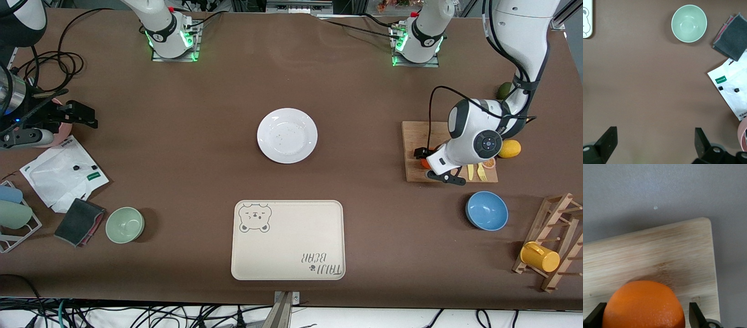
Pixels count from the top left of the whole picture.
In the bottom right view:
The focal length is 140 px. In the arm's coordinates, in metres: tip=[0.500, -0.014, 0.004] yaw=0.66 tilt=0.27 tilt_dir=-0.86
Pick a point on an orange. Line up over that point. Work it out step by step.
Orange: pixel (644, 311)
Where the gripper would land: (648, 300)
Gap right in the image: about 0.001 m
Gap up in the image: about 0.035 m (as if seen from straight overhead; perspective puts the point's pixel below the landing spot)
Image right, in the arm's axes = (cos(yaw), sin(yaw)) = (cos(0.66), sin(0.66)) = (0.790, 0.613)
Image up, in the arm's axes = (-sin(yaw), cos(yaw)) = (-0.613, 0.790)
Move = gap right * image right + gap up * image up = 0.001 * (0.790, 0.613) + 0.035 * (-0.613, 0.790) = (-0.021, 0.028) m
Target = tip + move = (0.500, -0.014) + (-0.021, 0.028) = (0.479, 0.014) m
Length of the move = sqrt((-0.021)^2 + 0.028^2) = 0.035 m
Already lined up (within 0.02 m)? 0.035 >= 0.02, so no
